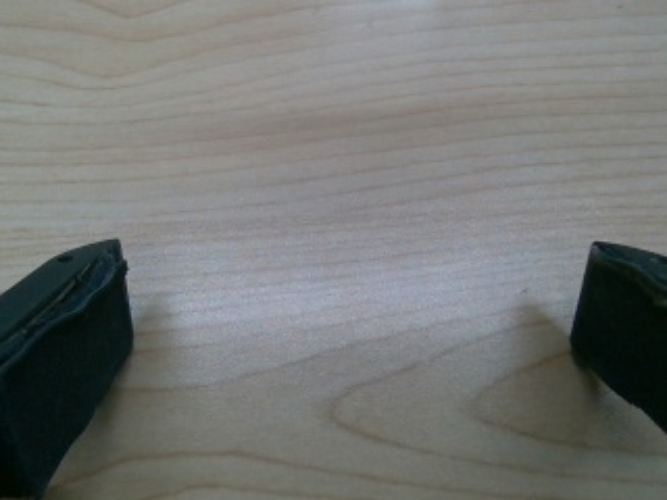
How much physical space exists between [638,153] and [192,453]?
0.430 feet

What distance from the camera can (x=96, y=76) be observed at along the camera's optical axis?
12.5cm

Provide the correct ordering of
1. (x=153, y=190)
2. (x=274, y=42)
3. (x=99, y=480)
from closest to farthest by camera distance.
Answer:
(x=99, y=480), (x=153, y=190), (x=274, y=42)

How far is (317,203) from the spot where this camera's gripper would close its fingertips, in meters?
0.015

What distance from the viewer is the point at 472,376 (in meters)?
0.098

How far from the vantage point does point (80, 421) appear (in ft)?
0.227

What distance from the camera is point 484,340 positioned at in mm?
102

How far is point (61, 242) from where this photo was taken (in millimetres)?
106

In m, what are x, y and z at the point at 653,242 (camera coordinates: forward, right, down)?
(0.113, 0.076, -0.002)

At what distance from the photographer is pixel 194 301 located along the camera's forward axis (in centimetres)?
10.2

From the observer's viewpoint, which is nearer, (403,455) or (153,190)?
(403,455)

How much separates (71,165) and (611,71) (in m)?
0.151

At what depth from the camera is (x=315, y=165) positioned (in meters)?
0.117

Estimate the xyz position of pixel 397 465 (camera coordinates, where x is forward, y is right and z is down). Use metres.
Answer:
(0.091, 0.013, 0.043)

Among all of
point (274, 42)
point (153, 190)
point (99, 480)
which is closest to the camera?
point (99, 480)

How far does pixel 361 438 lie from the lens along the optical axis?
9.2 cm

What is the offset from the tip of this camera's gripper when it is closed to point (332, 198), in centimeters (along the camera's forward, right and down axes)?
(0.1, -0.3, -1.5)

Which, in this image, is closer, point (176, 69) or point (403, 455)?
point (403, 455)

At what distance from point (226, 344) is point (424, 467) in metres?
0.048

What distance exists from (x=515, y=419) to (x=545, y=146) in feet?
0.230

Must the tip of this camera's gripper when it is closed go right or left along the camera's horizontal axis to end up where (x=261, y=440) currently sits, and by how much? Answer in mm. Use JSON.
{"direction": "left", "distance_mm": 17}

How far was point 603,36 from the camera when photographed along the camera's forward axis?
0.454 feet

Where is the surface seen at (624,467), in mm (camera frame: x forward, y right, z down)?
(93, 58, 43)

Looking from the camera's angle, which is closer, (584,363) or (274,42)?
(584,363)

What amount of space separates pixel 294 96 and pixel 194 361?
7.5 cm

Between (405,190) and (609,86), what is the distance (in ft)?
0.225

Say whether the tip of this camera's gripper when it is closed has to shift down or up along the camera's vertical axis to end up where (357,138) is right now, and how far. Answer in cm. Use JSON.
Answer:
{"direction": "up", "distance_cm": 3.2}
